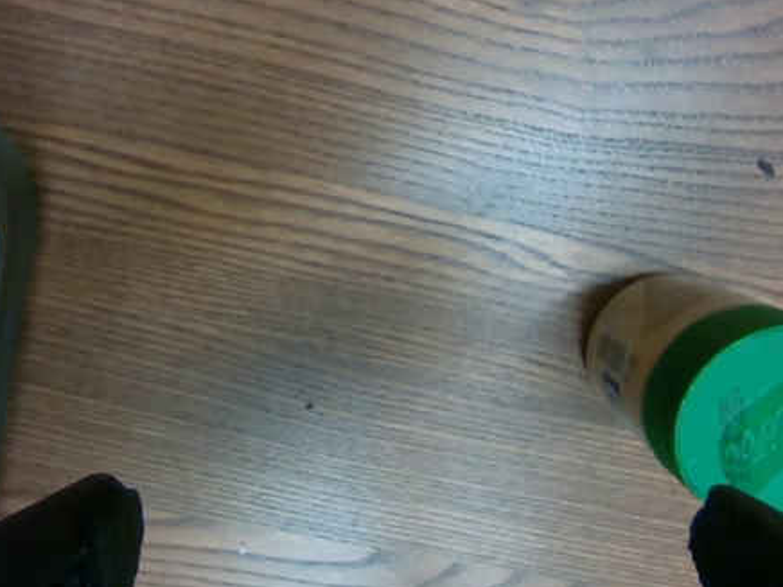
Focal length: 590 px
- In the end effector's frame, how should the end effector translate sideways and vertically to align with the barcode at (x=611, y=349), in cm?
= 7.8 to the right / 4.3 down
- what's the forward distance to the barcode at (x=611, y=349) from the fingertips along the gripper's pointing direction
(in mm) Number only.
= 126
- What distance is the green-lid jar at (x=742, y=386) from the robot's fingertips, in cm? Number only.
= 12.9
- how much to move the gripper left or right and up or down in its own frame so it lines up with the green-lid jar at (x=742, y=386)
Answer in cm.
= 10.1 to the right / 2.7 down
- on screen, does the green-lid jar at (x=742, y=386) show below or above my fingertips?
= above
